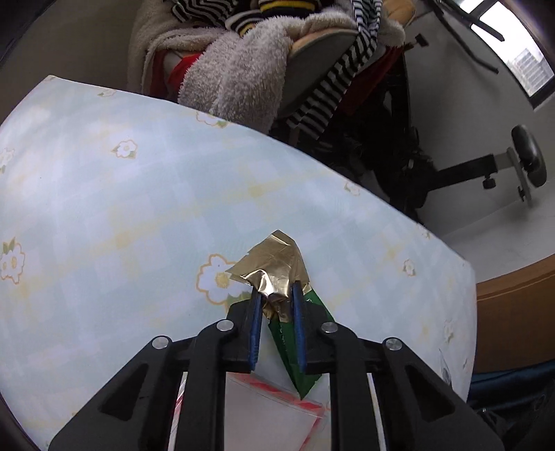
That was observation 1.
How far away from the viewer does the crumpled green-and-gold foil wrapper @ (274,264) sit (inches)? 5.0
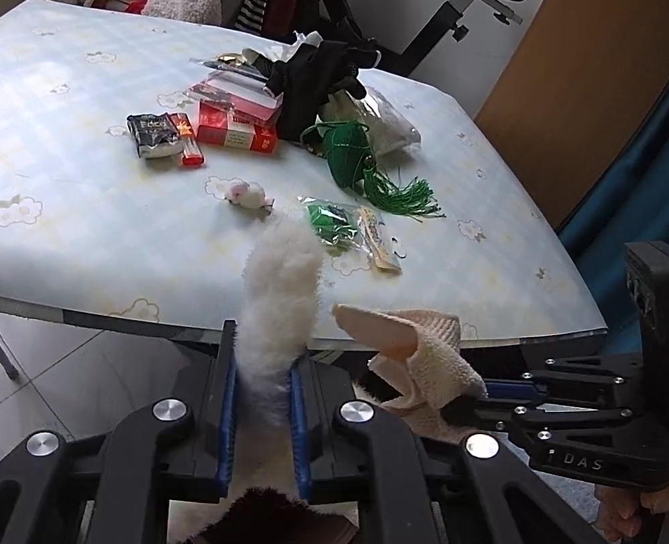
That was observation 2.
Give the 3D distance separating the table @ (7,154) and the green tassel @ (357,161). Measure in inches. 14.3
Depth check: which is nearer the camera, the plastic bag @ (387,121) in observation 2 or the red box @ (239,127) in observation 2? red box
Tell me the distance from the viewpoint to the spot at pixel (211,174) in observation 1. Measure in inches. 6.1
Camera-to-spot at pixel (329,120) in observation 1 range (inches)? 14.5
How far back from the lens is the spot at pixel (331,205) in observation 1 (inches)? 7.5
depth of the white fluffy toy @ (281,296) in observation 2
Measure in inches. 4.1
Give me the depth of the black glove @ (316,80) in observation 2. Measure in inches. 17.1
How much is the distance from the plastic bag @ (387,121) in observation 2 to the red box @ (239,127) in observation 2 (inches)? 7.7
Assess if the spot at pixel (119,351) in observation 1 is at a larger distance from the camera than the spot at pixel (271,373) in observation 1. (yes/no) no
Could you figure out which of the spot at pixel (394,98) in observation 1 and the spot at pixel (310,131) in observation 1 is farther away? spot at pixel (394,98) in observation 1
